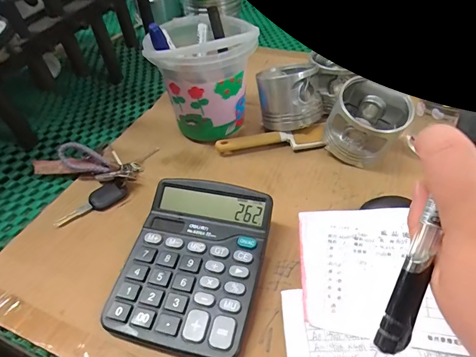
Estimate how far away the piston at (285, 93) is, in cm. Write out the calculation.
Edges: (289, 64), (289, 131)
Real size ≈ 8.8 cm
Apparent size = 131 - 64 = 67 px
Focal length ≈ 340 px
Depth = focal length · real size / apparent size = 340 · 8.8 / 67 = 44.7 cm
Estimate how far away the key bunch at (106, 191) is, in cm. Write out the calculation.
Edges: (55, 225), (159, 148)
Real size ≈ 15.5 cm
Apparent size = √((159 - 55)² + (225 - 148)²) = 129 px
Depth = focal length · real size / apparent size = 340 · 15.5 / 129 = 40.9 cm
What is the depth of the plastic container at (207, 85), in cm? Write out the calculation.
Edges: (200, 14), (200, 142)
Real size ≈ 16.6 cm
Apparent size = 142 - 14 = 128 px
Depth = focal length · real size / apparent size = 340 · 16.6 / 128 = 44.1 cm
